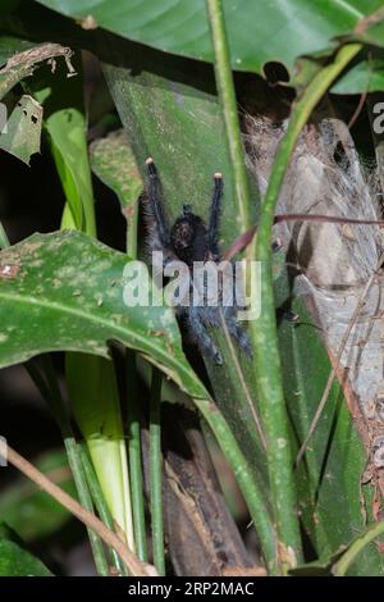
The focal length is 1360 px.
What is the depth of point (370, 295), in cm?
79.6
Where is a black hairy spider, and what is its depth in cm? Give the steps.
Position in the image: (190, 252)
Edges: (151, 160), (220, 363)
Apparent span = √((220 - 151)² + (363 - 160)²) = 214 px
Physical span ≈ 13.1 cm
Distance from the camera = focal length · physical span / apparent span = 1360 · 13.1 / 214 = 83.3 cm
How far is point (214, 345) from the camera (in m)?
0.83
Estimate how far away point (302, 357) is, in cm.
78.7
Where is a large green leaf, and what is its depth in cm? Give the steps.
Position in the image: (190, 178)
Edges: (151, 51), (263, 478)
Apparent span = √((263 - 151)² + (478 - 51)²) = 441 px
Physical span ≈ 26.2 cm
Distance from the camera = focal length · physical span / apparent span = 1360 · 26.2 / 441 = 80.8 cm
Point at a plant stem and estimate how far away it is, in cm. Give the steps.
Position in the image: (270, 324)
Edges: (282, 543), (343, 48)
Apparent span = √((343 - 282)² + (543 - 48)²) = 499 px
Physical span ≈ 23.7 cm
Distance from the camera = focal length · physical span / apparent span = 1360 · 23.7 / 499 = 64.6 cm
